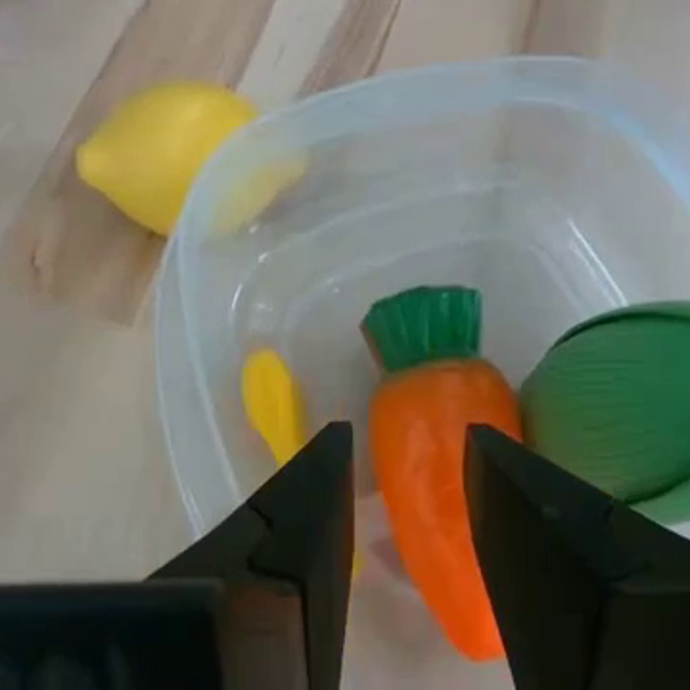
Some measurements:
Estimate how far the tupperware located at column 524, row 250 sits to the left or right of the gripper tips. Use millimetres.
right 45 mm
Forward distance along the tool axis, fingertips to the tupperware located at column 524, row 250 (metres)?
0.121 m
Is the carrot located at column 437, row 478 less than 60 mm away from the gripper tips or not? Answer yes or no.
yes
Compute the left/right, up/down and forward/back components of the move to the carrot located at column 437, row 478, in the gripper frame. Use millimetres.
right 7 mm, down 29 mm, forward 35 mm
